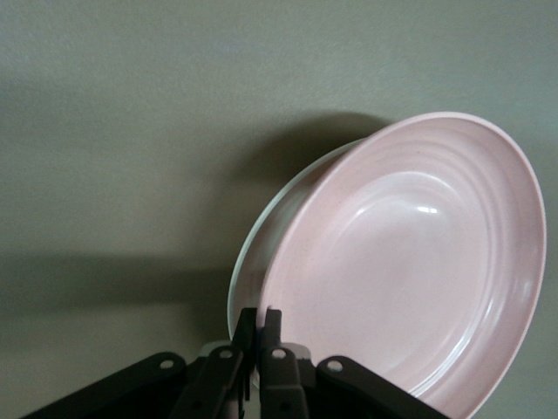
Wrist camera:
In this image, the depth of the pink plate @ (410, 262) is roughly 200 millimeters.
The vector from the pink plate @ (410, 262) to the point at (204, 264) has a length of 121 millimeters.
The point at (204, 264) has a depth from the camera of 194 millimeters.
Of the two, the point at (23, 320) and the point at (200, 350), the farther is the point at (200, 350).
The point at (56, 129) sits 153 millimeters from the camera.
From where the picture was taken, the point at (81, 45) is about 147 millimeters away.
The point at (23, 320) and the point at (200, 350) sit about 95 millimeters from each other.
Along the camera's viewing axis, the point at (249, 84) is 172 millimeters out.
